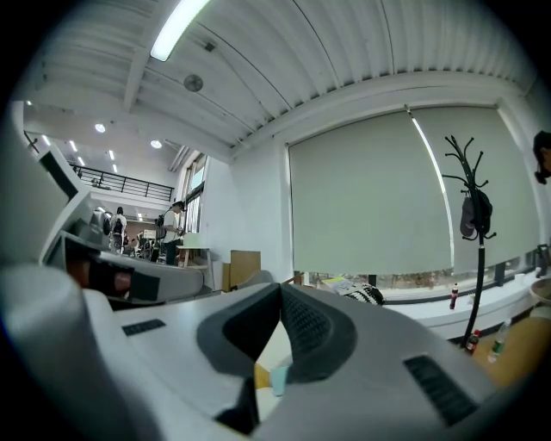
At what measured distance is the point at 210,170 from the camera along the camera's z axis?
2.970 meters

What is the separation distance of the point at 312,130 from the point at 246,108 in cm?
98.2

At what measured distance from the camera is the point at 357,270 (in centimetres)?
115.1

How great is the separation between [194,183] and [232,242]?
418.0 cm

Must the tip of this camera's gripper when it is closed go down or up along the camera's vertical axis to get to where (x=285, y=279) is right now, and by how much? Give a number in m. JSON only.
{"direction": "down", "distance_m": 0.632}

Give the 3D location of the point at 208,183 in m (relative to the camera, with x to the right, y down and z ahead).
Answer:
(-1.772, -0.924, 2.908)

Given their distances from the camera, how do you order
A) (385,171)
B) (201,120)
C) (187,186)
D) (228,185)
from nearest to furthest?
(385,171) < (201,120) < (228,185) < (187,186)

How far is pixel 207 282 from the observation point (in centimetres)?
201.8

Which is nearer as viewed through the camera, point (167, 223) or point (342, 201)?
point (342, 201)

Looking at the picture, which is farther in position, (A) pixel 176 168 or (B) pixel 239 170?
(A) pixel 176 168

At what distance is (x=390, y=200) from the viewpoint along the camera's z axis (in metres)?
1.043

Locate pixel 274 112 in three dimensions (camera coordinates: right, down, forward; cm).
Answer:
(-9.5, -159.0, 159.2)

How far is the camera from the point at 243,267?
175.8 cm

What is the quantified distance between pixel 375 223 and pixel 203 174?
488.7 cm

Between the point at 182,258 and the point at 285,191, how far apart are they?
2061 mm

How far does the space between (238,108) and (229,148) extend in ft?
2.859

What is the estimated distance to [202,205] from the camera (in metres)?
2.938

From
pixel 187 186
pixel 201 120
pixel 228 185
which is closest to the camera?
pixel 201 120

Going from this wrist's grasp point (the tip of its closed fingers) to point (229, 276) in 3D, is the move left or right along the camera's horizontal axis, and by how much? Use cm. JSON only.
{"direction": "left", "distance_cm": 80.4}

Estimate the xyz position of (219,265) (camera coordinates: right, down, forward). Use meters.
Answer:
(-1.023, 0.764, 2.014)

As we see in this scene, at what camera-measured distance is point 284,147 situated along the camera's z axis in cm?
181.6

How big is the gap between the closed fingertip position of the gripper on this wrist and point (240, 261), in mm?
1867

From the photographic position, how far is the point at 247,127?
182.7 centimetres

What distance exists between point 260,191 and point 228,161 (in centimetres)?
114.5

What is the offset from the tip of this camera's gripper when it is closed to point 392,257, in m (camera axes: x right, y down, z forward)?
(1.054, 0.292, 0.873)

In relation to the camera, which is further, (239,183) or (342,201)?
(239,183)

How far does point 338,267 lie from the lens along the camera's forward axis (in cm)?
126.6
